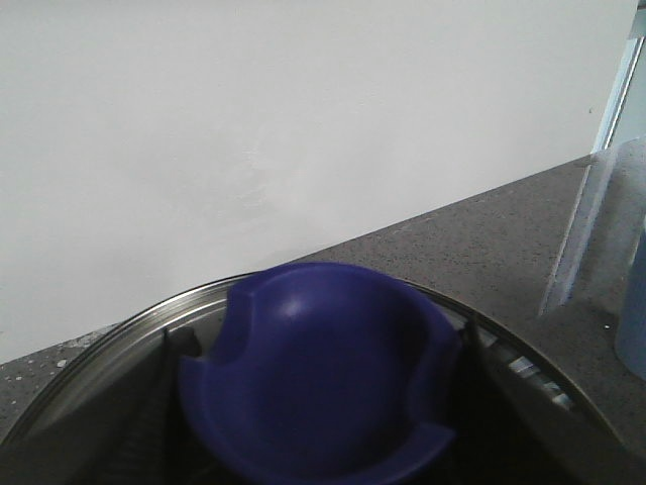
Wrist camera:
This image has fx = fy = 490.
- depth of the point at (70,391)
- ~15.8 centimeters
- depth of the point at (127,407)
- ~7.3 centimeters
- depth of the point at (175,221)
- ~38.3 centimeters
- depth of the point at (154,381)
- ~8.0 centimeters
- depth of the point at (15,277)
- ~33.2 centimeters
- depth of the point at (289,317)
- ~11.7 centimeters
